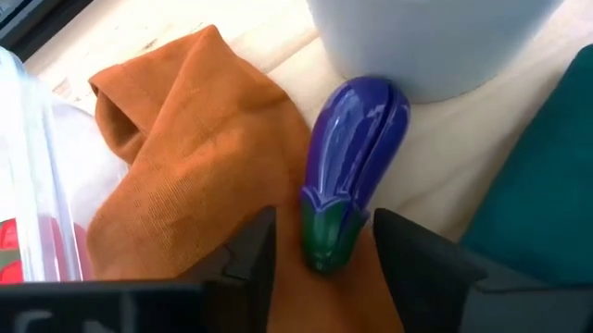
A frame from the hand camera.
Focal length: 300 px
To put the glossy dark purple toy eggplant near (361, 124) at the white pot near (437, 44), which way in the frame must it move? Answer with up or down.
up
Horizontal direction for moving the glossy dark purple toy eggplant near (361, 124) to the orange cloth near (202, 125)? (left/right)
left
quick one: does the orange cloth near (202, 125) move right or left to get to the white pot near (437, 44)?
right
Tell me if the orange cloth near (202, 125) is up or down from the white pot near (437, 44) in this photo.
down
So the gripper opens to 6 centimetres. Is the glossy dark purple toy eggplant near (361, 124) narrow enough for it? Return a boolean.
true
